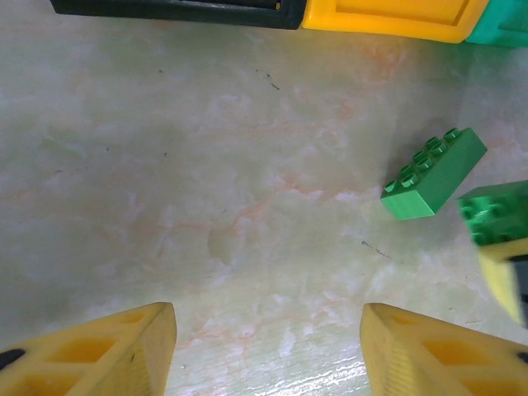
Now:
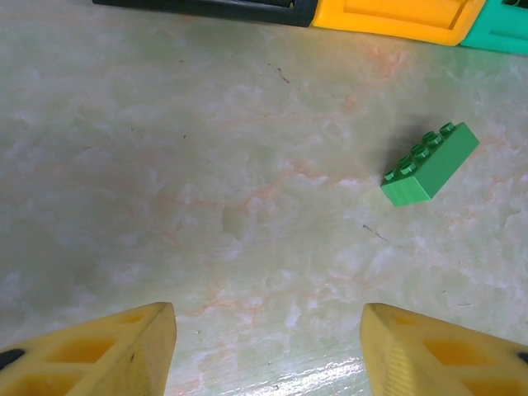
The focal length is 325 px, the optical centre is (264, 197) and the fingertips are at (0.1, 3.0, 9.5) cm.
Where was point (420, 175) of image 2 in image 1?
[423, 188]
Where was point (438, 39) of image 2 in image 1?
[441, 36]
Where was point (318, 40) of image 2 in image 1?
[310, 42]
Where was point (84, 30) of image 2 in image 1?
[52, 41]
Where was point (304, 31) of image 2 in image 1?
[294, 33]
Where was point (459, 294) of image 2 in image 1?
[466, 310]
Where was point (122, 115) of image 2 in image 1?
[96, 133]
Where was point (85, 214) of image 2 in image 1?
[57, 245]
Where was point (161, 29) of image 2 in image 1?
[136, 37]
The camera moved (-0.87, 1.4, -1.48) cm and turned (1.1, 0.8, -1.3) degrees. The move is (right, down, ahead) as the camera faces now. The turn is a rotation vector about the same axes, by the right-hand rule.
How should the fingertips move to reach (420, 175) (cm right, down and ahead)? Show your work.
Same point in image 1: (423, 188)
Lens distortion: small
Corrected for the turn = (423, 188) rotated by (-1.1, -0.8, 1.3) degrees = (417, 198)
Parallax in y = 198 - 175 = 23 px
Pixels from centre = 198 - 197 = 1 px
Depth = (focal length × move down - pixels from centre × move ahead) / parallax = (325 × 1.4 - 1 × (-1.48)) / 23 = (455 - (-1.48)) / 23 = 456.48 / 23 = 19.8 cm
Right of the camera = (x - centre x) × depth / focal length = (420 - 264) × 19.8 / 325 = 9.5 cm
Down from the camera = (y - centre y) × depth / focal length = (175 - 197) × 19.8 / 325 = -1.3 cm
From the fingertips = (right, down, depth) - fingertips = (9.5, -1.3, 19.8) - (0.1, 3.0, 9.5) = (9.4, -4.3, 10.3) cm
Between the fingers? no
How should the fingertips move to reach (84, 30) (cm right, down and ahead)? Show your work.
Same point in image 1: (52, 41)
Lens distortion: small
Corrected for the turn = (52, 41) rotated by (-1.1, -0.8, 1.3) degrees = (51, 42)
Parallax in x = 51 - 84 = -33 px
Pixels from centre = 51 - 264 = -213 px
Depth = (focal length × move right - pixels from centre × move ahead) / parallax = (325 × (-0.87) - (-213) × (-1.48)) / (-33) = (-282.75 - 315.24) / (-33) = -597.99 / (-33) = 18.1 cm
Right of the camera ≈ -10.1 cm
Down from the camera ≈ -9.5 cm
From the fingertips = (right, down, depth) - fingertips = (-10.1, -9.5, 18.1) - (0.1, 3.0, 9.5) = (-10.2, -12.5, 8.6) cm
Between the fingers? no
